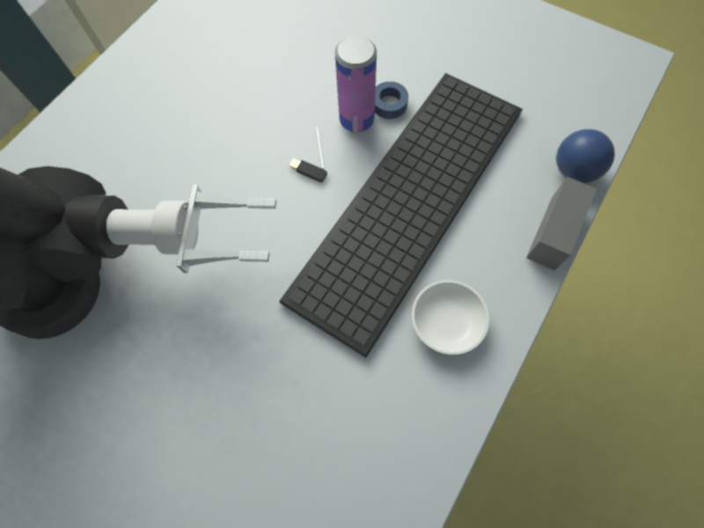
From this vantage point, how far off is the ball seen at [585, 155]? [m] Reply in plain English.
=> The ball seen at [585, 155] has a depth from the camera of 0.618 m.
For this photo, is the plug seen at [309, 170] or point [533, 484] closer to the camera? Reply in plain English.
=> When the plug seen at [309, 170] and point [533, 484] are compared by distance to the camera, the closer is the plug seen at [309, 170].
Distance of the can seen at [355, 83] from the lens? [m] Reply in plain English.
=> Seen from the camera, the can seen at [355, 83] lies at a depth of 0.617 m.
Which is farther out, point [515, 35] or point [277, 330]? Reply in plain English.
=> Of point [515, 35] and point [277, 330], the more distant from the viewpoint is point [515, 35].
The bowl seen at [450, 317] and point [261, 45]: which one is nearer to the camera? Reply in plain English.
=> In the depth comparison of the bowl seen at [450, 317] and point [261, 45], the closer one is the bowl seen at [450, 317].
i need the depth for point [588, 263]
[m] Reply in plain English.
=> Point [588, 263] lies at roughly 1.614 m from the camera.
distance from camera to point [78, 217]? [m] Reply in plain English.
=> The camera sees point [78, 217] at a depth of 0.530 m.
